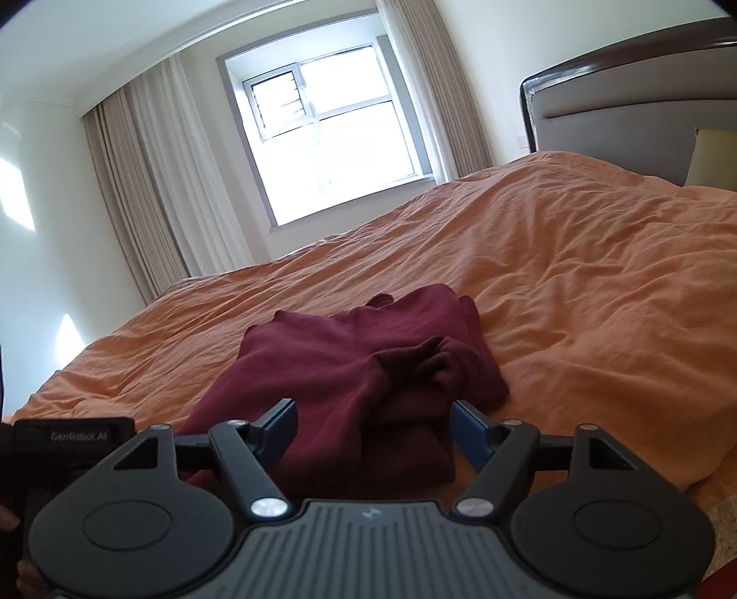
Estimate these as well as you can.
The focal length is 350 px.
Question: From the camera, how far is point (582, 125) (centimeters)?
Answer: 116.3 cm.

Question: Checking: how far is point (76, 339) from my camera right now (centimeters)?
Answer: 175.3 cm.

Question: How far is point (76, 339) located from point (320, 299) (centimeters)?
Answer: 225.7 cm.

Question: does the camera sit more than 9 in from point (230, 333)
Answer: Yes.

